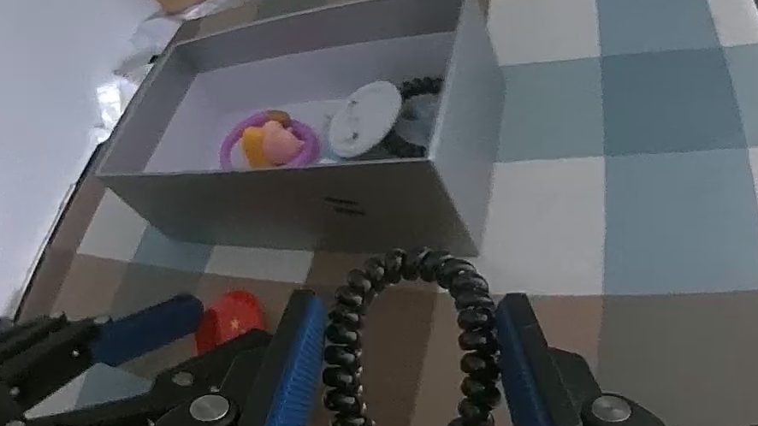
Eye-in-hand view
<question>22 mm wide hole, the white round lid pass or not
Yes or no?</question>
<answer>no</answer>
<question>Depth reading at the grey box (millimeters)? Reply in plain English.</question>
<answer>265 mm.</answer>
